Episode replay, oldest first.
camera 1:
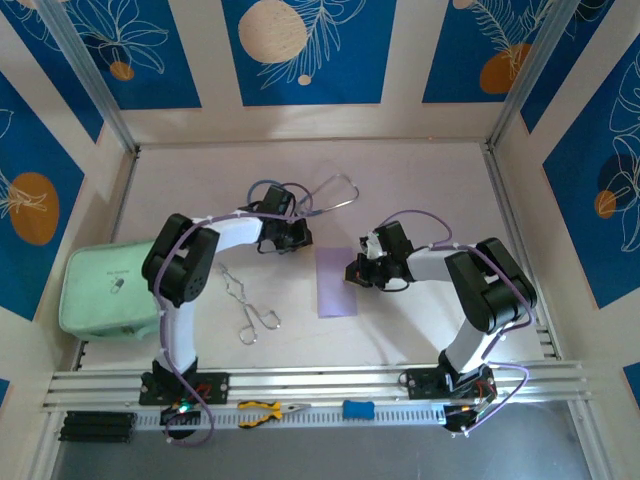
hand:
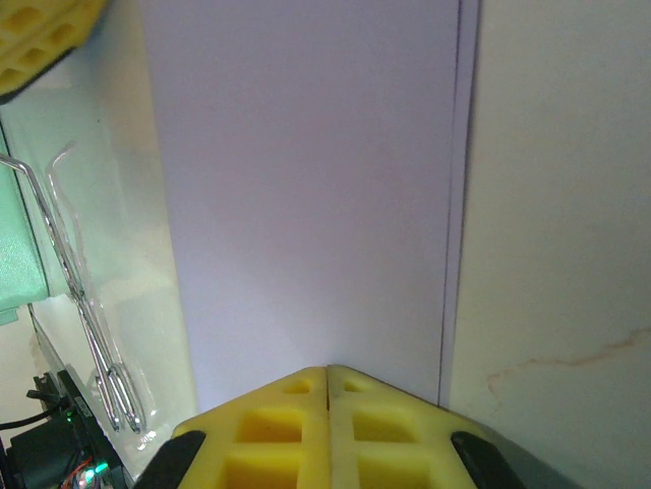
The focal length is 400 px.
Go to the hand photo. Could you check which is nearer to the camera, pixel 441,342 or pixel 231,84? Pixel 441,342
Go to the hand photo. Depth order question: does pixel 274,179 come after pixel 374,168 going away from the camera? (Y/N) Y
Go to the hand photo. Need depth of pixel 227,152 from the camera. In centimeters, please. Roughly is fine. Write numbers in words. Ten centimetres
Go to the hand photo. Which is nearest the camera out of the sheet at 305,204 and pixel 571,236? Pixel 571,236
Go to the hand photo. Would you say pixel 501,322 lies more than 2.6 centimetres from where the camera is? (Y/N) Y
